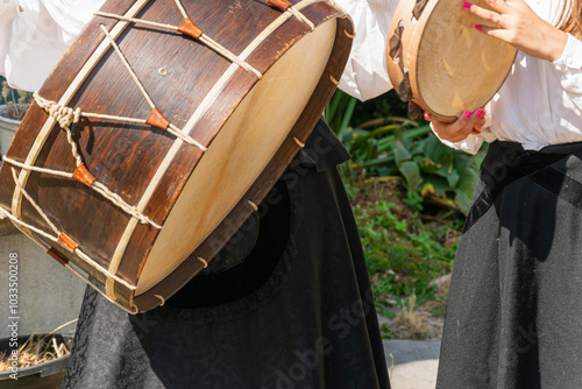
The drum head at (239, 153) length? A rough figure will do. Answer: I'd say 0.6 m.
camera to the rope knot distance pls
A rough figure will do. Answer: The depth is 1.6 m.
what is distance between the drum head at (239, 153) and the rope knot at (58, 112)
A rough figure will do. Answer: Straight line: 0.3 m.
